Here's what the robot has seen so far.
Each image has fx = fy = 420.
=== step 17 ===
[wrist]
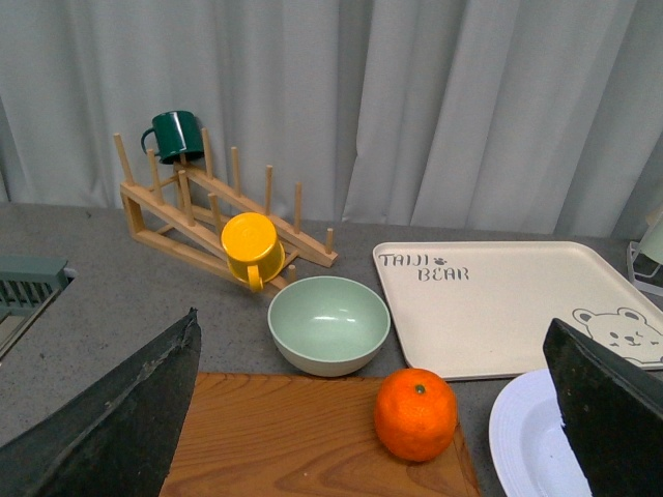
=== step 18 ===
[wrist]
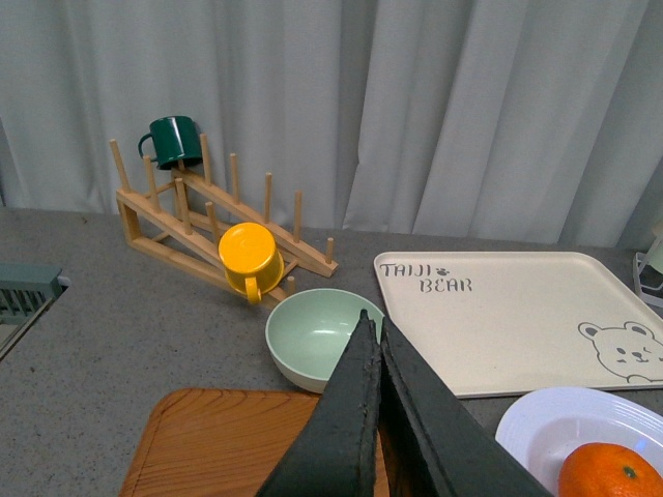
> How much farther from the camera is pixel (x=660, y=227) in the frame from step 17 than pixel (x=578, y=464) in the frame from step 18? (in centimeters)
28.5 centimetres
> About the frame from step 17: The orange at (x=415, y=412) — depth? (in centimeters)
approx. 34.1 centimetres
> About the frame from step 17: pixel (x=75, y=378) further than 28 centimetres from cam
yes
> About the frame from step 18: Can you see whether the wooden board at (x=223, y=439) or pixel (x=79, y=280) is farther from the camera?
pixel (x=79, y=280)
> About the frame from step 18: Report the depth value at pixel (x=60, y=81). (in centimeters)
approx. 62.2 centimetres
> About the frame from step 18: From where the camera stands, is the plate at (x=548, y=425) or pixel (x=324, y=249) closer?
the plate at (x=548, y=425)
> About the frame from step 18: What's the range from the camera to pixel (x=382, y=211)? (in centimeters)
approx. 72.4 centimetres
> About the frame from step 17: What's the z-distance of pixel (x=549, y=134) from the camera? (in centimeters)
approx. 66.1 centimetres
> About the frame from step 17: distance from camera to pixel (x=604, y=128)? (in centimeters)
approx. 67.7 centimetres
